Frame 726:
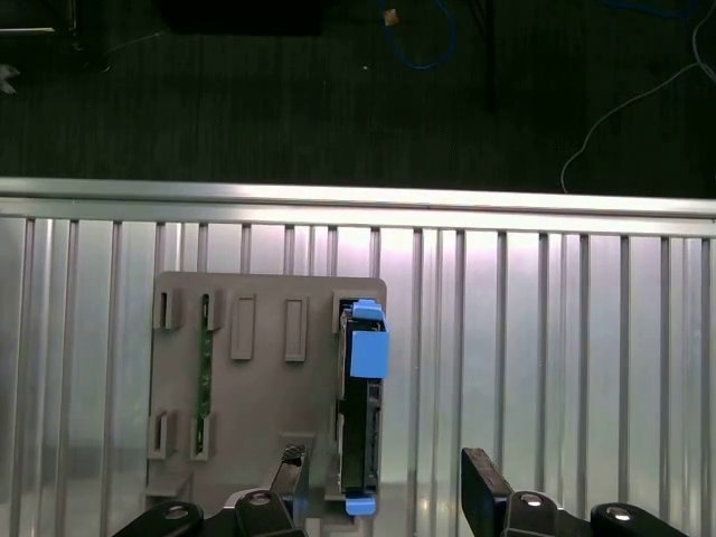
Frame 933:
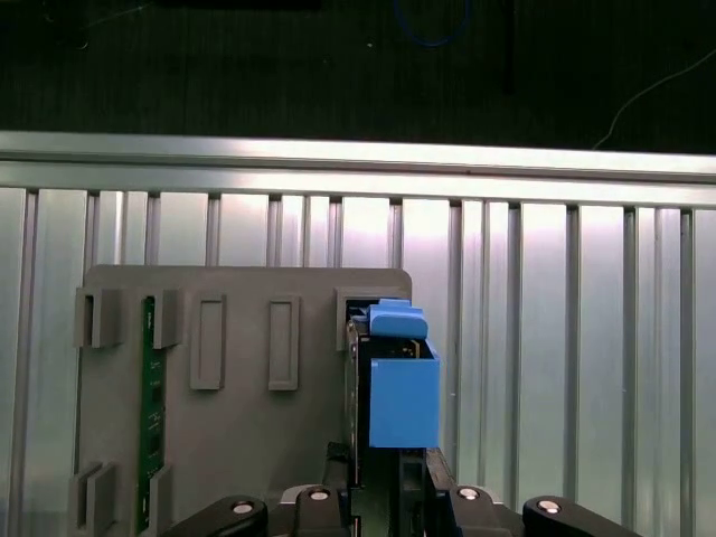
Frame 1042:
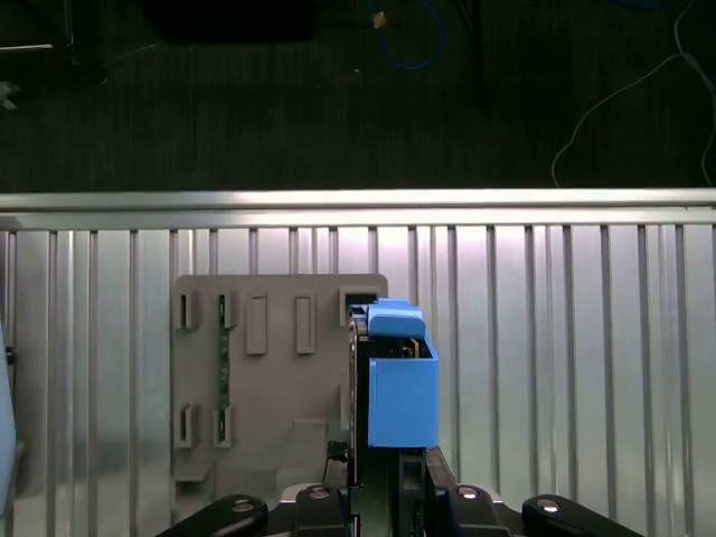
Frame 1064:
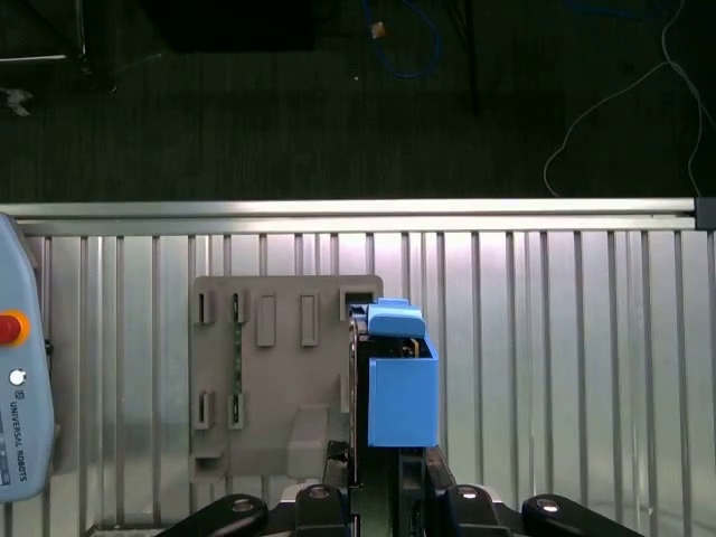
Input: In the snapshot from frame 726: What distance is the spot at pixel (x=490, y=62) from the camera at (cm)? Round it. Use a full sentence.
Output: Relative to the camera, the spot at pixel (x=490, y=62) sits at a depth of 125cm.
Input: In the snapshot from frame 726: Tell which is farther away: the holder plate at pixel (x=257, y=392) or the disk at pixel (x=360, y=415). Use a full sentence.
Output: When the holder plate at pixel (x=257, y=392) and the disk at pixel (x=360, y=415) are compared by camera distance, the farther is the holder plate.
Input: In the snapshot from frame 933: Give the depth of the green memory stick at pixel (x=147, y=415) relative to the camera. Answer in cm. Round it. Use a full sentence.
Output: The estimated depth of the green memory stick at pixel (x=147, y=415) from the camera is 25cm.
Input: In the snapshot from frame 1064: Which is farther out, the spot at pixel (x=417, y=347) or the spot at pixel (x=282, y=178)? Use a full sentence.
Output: Given the spot at pixel (x=417, y=347) and the spot at pixel (x=282, y=178), the farther one from the lens is the spot at pixel (x=282, y=178).
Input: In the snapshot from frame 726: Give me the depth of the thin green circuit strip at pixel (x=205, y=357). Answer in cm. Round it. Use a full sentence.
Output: The distance between the lens and the thin green circuit strip at pixel (x=205, y=357) is 38cm.
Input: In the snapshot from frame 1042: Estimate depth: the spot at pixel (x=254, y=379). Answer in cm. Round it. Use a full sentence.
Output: Relative to the camera, the spot at pixel (x=254, y=379) sits at a depth of 43cm.
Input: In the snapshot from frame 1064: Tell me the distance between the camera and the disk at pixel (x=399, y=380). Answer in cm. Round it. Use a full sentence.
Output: The estimated depth of the disk at pixel (x=399, y=380) from the camera is 12cm.
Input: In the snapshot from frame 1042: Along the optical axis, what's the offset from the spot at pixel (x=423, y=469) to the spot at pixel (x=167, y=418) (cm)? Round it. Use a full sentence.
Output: With the spot at pixel (x=423, y=469) set to zero depth, the spot at pixel (x=167, y=418) sits at 31cm.
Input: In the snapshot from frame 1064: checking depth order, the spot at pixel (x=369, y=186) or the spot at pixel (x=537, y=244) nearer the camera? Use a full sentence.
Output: The spot at pixel (x=369, y=186) and the spot at pixel (x=537, y=244) differ in depth, and the closer of them is the spot at pixel (x=537, y=244).
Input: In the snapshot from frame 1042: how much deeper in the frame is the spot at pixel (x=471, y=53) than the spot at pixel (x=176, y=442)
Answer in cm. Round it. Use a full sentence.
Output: The range offset of the spot at pixel (x=471, y=53) beyond the spot at pixel (x=176, y=442) is 88cm.
